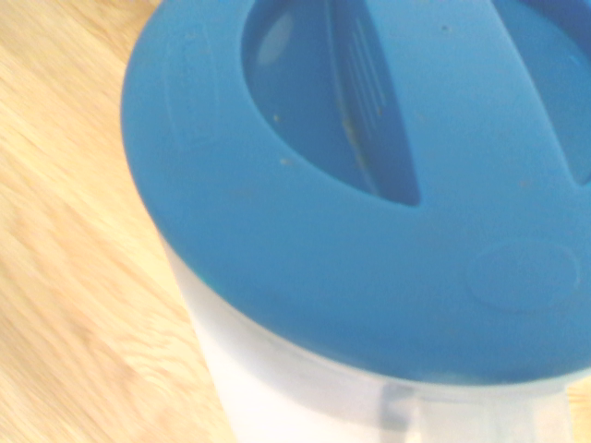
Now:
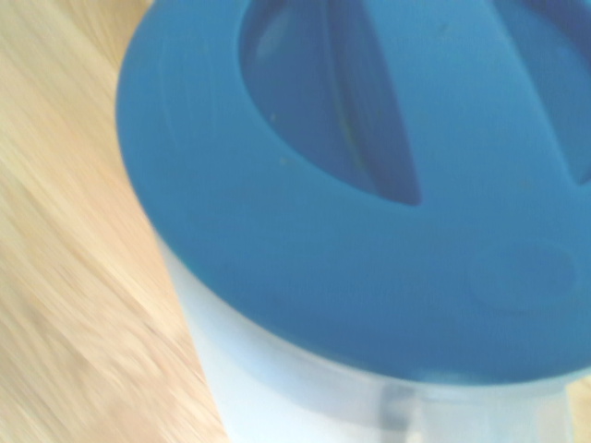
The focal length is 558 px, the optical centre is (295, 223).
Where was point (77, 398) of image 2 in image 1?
[126, 409]
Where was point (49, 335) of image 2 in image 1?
[95, 347]
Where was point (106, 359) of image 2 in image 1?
[154, 368]
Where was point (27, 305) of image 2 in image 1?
[71, 317]
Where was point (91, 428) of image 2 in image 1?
[143, 440]
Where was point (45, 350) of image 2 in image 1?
[92, 362]
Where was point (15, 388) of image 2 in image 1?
[62, 403]
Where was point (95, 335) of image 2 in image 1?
[141, 344]
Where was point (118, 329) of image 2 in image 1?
[164, 337]
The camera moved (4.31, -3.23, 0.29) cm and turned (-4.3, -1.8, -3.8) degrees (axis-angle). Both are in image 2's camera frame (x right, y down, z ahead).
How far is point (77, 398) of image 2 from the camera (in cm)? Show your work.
Match in image 1: (126, 409)
Lens distortion: small
Without the rotation = (126, 409) rotated by (4.3, 1.8, 3.8) degrees = (138, 352)
Parallax in x = 138 - 77 = 61 px
Pixels from centre = 138 - 295 = -157 px
Depth = (focal length * move right - pixels from centre * move ahead) / parallax = (558 * 4.31 - (-157) * 0.29) / 61 = (2404.98 - (-45.53)) / 61 = 2450.51 / 61 = 40.2 cm
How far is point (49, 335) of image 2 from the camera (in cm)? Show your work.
Match in image 1: (95, 347)
Lens distortion: small
Without the rotation = (95, 347) rotated by (4.3, 1.8, 3.8) degrees = (111, 290)
Parallax in x = 111 - 49 = 62 px
Pixels from centre = 111 - 295 = -184 px
Depth = (focal length * move right - pixels from centre * move ahead) / parallax = (558 * 4.31 - (-184) * 0.29) / 62 = (2404.98 - (-53.36)) / 62 = 2458.34 / 62 = 39.7 cm
